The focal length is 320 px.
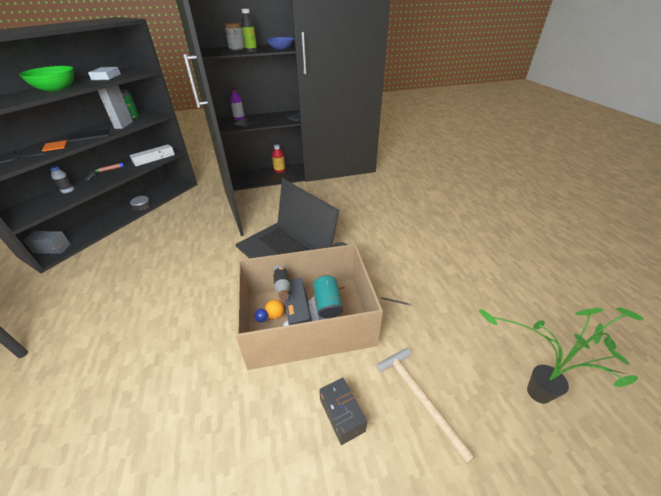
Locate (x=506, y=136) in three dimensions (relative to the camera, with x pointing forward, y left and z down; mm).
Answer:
(2253, -1230, -775)

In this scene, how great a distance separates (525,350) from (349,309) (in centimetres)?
55.5

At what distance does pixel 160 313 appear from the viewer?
1.115 m

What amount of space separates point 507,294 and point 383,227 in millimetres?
566

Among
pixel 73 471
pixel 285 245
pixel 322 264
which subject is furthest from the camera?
pixel 285 245

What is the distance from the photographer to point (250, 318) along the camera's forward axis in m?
1.090

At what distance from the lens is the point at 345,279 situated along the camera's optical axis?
1.218 m

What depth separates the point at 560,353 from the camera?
0.782 m

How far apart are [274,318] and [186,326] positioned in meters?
0.297

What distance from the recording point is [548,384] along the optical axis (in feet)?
2.721

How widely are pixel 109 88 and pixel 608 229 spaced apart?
7.287 feet

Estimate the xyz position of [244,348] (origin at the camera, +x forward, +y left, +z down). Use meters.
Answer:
(0.881, 0.233, 0.274)

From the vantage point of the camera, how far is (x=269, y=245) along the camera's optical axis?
136.4 cm

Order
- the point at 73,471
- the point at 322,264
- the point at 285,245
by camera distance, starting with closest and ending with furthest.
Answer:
1. the point at 73,471
2. the point at 322,264
3. the point at 285,245

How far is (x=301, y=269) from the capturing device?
3.734 ft

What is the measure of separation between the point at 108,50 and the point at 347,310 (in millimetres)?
1504

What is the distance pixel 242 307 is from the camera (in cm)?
97.6

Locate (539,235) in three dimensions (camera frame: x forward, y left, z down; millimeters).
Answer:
(1416, -918, -56)

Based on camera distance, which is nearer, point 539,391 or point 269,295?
point 539,391

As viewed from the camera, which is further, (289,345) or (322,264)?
(322,264)

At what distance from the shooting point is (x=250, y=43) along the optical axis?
138.0 cm

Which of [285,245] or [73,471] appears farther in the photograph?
[285,245]

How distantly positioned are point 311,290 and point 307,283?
2.8 cm
